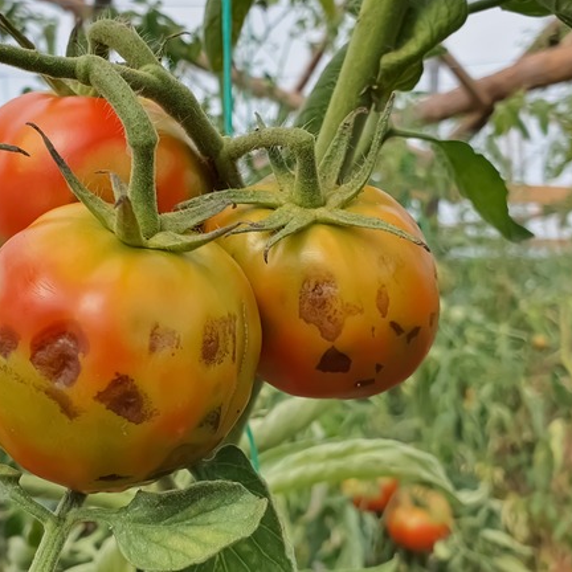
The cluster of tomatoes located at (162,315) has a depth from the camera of 0.304 m.
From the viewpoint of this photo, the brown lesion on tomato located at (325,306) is 0.339 m away.
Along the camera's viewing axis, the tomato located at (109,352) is 0.302 m out.
